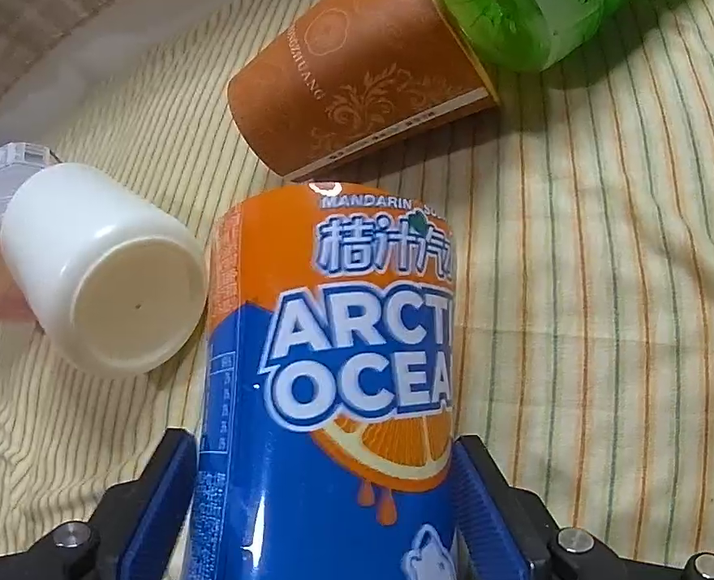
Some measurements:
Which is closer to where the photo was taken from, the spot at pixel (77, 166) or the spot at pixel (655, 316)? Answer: the spot at pixel (655, 316)
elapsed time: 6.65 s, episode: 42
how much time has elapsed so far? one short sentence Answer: 6.65 s have elapsed.
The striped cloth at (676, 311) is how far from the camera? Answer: ~12.2 cm
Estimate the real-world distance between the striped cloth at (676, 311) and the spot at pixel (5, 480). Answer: ~34.7 cm
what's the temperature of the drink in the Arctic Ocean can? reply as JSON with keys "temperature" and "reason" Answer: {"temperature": null, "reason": "can't tell the drink's temperature from a photo"}
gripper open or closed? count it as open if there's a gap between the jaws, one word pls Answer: Open
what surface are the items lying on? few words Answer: cream striped cloth
